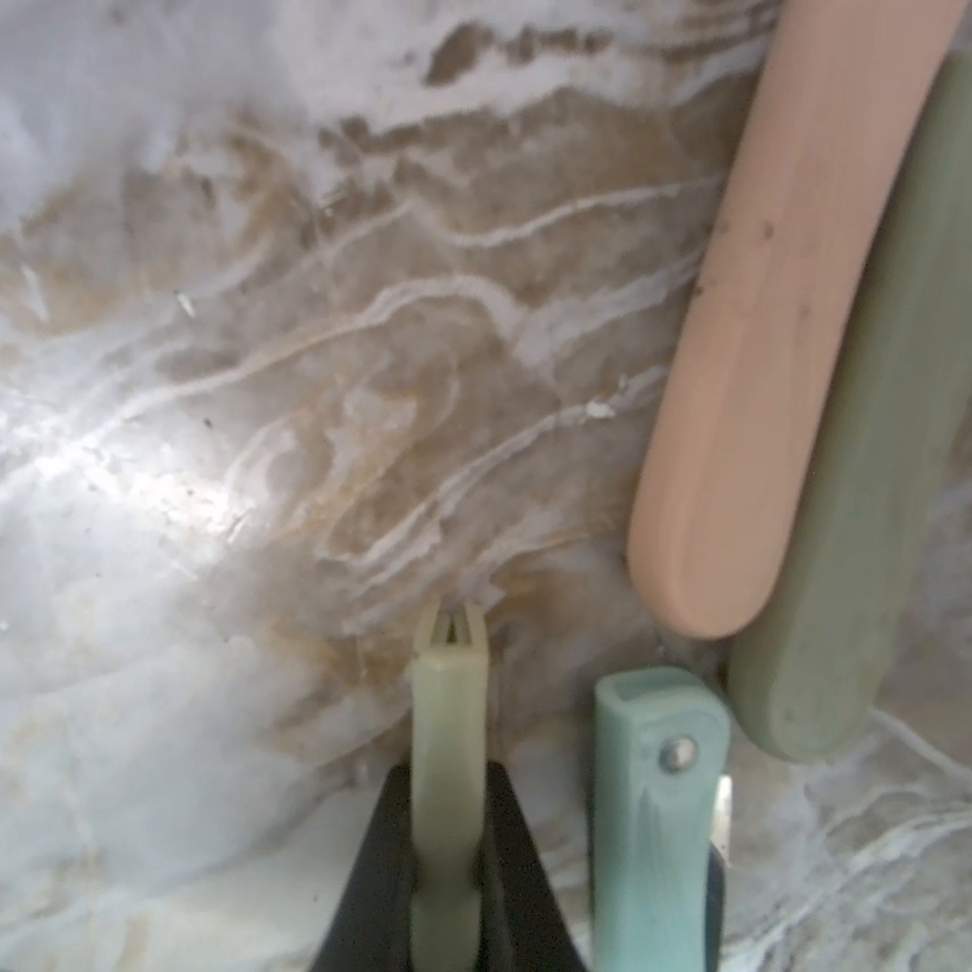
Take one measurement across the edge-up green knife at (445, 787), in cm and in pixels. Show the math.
Actual size ≈ 1.0 cm
Endpoints: (410, 787), (485, 788)
Size in the image = sqrt((485 - 410)^2 + (788 - 787)^2) = 75 px
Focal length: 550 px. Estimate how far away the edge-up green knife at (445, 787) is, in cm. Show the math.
Depth = focal length * actual size / size in the image = 550 * 1.0 / 75 = 7.3 cm
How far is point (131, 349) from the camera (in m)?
0.075
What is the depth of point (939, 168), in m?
0.075
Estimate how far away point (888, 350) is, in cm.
7.8
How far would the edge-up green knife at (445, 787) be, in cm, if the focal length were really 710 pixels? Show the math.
Depth = focal length * actual size / size in the image = 710 * 1.0 / 75 = 9.5 cm
